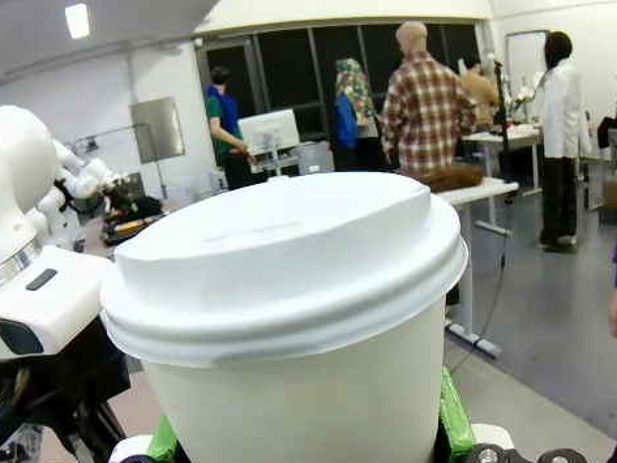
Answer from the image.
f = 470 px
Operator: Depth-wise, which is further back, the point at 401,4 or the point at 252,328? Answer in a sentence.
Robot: Between the point at 401,4 and the point at 252,328, the object deeper in the scene is the point at 401,4.
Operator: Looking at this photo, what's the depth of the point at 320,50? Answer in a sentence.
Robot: The camera sees the point at 320,50 at a depth of 6.56 m.
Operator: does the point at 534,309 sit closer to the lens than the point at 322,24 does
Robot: Yes
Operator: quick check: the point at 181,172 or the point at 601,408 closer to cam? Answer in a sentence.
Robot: Measured from the camera, the closer of the point at 181,172 and the point at 601,408 is the point at 601,408.
